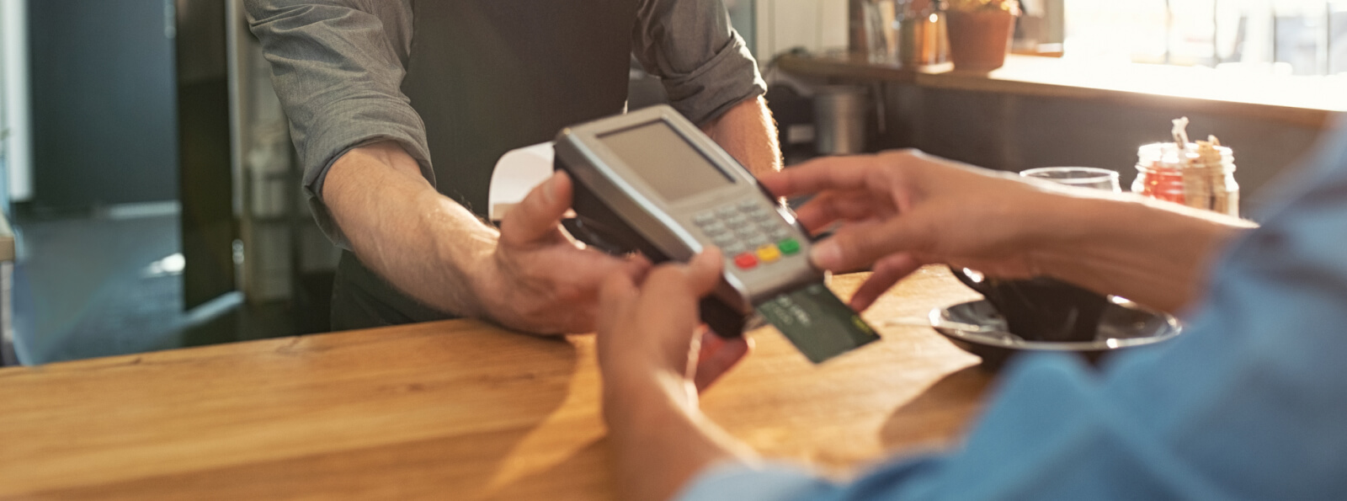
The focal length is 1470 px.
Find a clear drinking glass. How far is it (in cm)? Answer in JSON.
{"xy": [1078, 177], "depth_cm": 101.8}
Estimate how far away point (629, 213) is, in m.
0.835
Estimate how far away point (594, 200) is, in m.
0.851
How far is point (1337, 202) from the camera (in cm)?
49.4
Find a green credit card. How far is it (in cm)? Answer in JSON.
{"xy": [817, 322], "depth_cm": 78.7}
